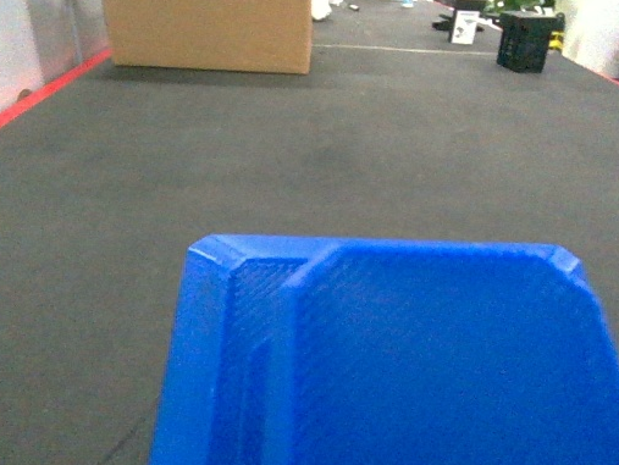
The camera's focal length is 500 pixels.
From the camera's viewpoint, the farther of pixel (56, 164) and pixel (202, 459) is pixel (56, 164).
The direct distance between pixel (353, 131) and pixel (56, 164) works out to 461 millimeters.
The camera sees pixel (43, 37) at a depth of 1010 millimeters.
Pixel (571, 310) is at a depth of 80 millimeters.
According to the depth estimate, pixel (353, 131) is 841 millimeters from the camera.
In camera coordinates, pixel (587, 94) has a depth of 1120 millimeters.
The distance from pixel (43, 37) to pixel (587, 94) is 1189 millimeters.
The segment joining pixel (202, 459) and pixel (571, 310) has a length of 61 millimeters.
